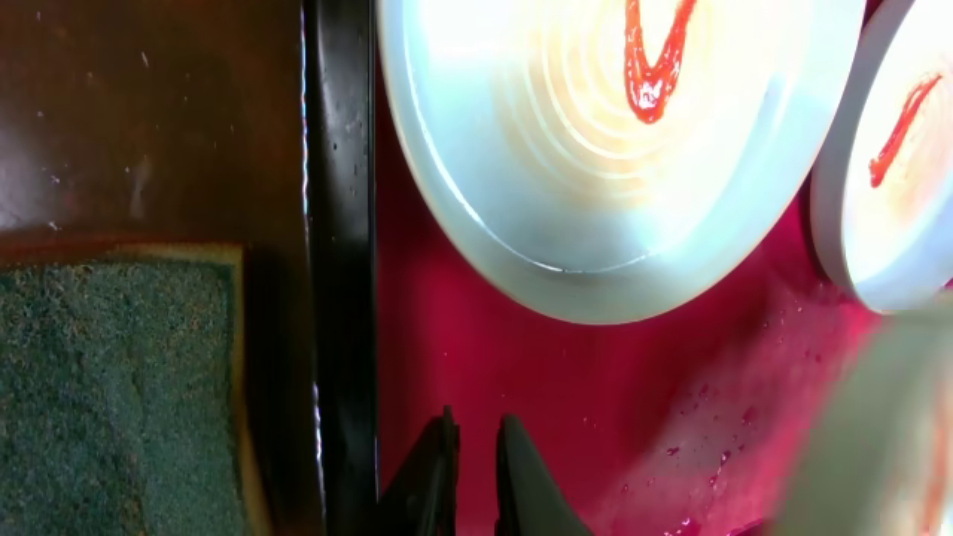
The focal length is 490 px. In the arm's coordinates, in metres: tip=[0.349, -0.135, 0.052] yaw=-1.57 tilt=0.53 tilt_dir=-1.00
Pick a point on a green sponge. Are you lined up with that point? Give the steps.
Green sponge: at (121, 378)
Where the gripper would land: (389, 347)
Gap right in the picture: about -0.063 m
Gap up in the picture: about 0.010 m (measured parallel to the ground, though from here the point appears below the landing spot)
Picture right, in the arm's axes = (cos(yaw), sin(yaw)) = (cos(-1.57), sin(-1.57)) = (0.001, -1.000)
Picture up, in the arm's axes = (-sin(yaw), cos(yaw)) = (1.000, 0.001)
Move = gap right * picture right + gap up * picture up = -0.063 * (0.001, -1.000) + 0.010 * (1.000, 0.001) = (0.010, 0.063) m
Target = tip + move = (0.349, -0.135) + (0.010, 0.063) = (0.359, -0.072) m
Distance to move = sqrt(0.010^2 + 0.063^2) = 0.064 m
Lined up (within 0.02 m)? 0.064 >= 0.02, so no
